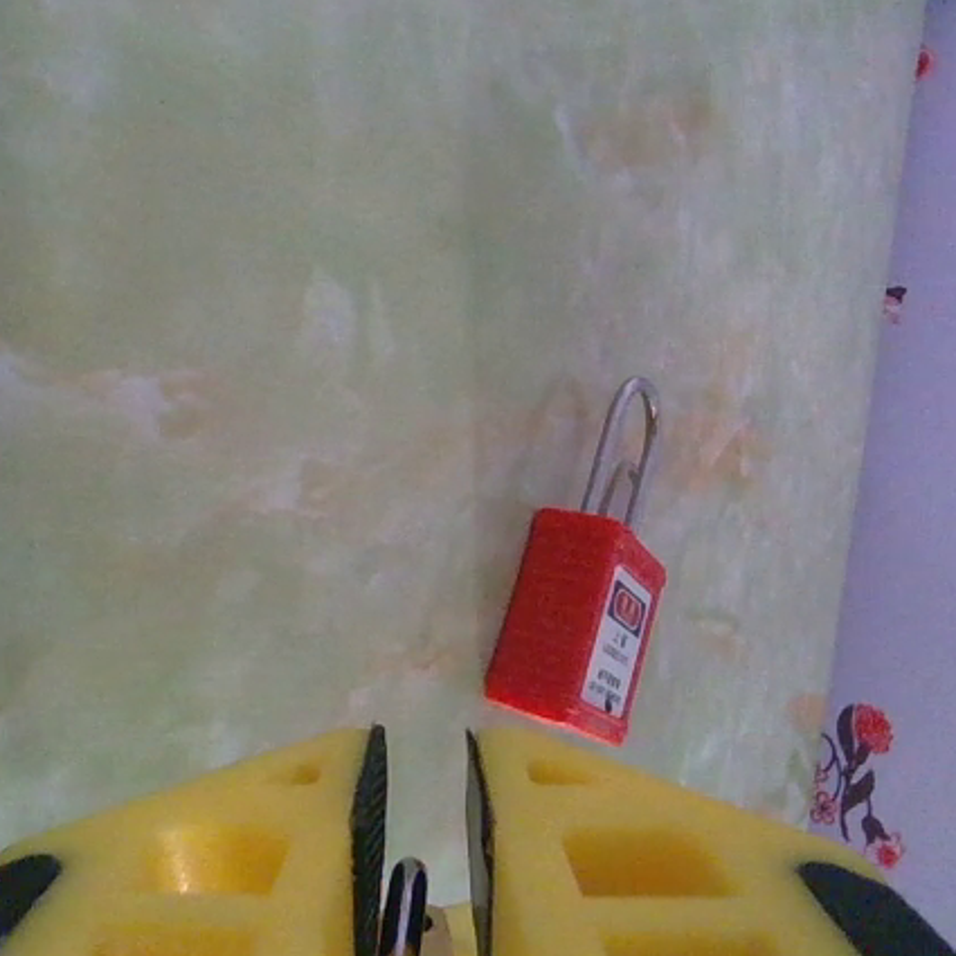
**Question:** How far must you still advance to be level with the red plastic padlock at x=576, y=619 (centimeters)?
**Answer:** 7.8

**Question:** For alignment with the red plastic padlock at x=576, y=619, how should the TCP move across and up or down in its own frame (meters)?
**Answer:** right 0.032; down 0.053

